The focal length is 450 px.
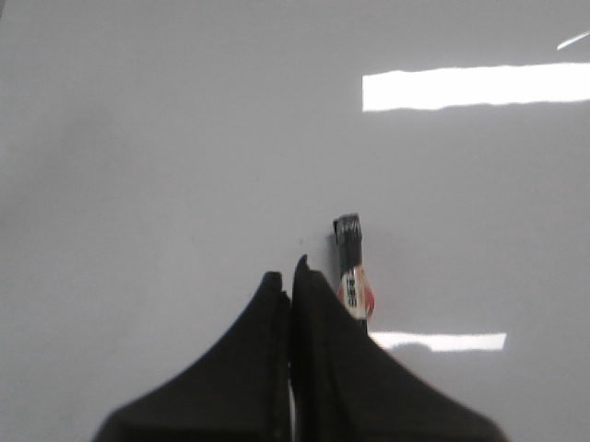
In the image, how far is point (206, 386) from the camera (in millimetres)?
67

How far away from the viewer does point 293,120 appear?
0.42 m

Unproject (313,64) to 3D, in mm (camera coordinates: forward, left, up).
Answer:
(442, -18, 132)

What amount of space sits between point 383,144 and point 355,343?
34.4 centimetres

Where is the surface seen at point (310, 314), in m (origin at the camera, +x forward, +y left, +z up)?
(0.098, -0.003, -0.025)

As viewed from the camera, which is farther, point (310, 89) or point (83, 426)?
point (310, 89)

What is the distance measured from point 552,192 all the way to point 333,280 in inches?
8.05

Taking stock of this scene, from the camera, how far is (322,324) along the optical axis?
9.2cm

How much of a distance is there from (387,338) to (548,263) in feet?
0.48

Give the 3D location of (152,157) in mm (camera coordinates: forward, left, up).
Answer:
(416, 131, 39)

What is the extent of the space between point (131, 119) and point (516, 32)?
1.248 feet

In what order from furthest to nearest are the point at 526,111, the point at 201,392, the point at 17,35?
1. the point at 17,35
2. the point at 526,111
3. the point at 201,392

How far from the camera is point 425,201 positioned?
39.5 centimetres

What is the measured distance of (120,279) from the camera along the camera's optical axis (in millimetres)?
380

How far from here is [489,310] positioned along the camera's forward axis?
1.192 feet

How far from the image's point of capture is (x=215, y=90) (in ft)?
1.43

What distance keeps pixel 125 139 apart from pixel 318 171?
18.2cm

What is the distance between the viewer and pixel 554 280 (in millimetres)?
369

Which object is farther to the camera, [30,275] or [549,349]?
[30,275]

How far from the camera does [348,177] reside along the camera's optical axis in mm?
405

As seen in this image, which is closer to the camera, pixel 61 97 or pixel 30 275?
pixel 30 275

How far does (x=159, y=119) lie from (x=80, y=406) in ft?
0.82

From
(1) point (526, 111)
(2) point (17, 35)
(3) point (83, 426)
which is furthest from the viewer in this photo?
(2) point (17, 35)
